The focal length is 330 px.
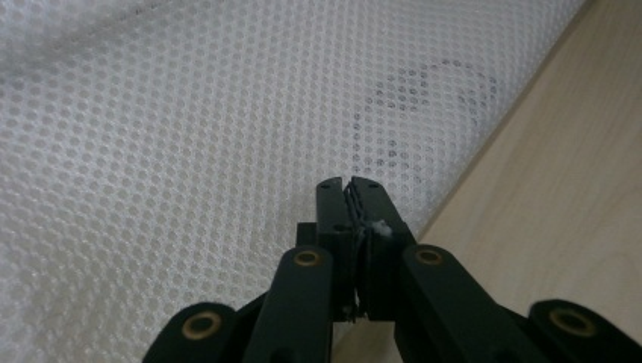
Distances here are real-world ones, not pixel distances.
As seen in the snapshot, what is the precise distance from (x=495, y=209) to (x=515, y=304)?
0.116 ft

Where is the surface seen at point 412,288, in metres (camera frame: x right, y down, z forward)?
(0.018, 0.020, 0.063)

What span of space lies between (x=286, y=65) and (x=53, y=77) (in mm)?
109

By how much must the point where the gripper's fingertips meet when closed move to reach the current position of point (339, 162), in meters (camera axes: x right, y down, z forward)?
(-0.001, -0.016, 0.029)

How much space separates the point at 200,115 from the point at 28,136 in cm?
7.3

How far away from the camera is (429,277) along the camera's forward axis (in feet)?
0.204

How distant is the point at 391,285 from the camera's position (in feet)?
0.246

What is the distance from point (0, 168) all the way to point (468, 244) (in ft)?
0.620

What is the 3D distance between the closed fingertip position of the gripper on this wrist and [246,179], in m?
0.051

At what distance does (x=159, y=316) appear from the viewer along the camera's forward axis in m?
0.116

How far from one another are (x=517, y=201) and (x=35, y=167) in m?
0.197

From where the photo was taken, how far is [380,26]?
17.3cm

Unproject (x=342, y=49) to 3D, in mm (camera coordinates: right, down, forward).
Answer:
(11, -68, 168)

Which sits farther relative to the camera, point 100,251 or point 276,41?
point 276,41

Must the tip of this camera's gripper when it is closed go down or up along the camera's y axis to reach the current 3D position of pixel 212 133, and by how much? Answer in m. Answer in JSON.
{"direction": "up", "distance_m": 0.029}

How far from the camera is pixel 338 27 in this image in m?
0.171

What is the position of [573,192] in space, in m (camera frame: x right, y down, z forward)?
(0.101, 0.004, 0.131)

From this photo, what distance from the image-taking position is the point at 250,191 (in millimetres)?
138

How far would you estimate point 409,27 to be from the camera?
0.173 metres

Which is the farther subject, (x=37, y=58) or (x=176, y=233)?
(x=37, y=58)

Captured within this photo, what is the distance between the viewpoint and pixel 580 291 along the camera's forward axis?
0.115 meters

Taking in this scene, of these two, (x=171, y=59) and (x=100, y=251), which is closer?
(x=100, y=251)

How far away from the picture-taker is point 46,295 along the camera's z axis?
4.57 inches

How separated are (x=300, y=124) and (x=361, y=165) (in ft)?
0.117

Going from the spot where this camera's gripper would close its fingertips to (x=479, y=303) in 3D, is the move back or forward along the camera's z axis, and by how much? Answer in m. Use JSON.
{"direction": "back", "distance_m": 0.059}
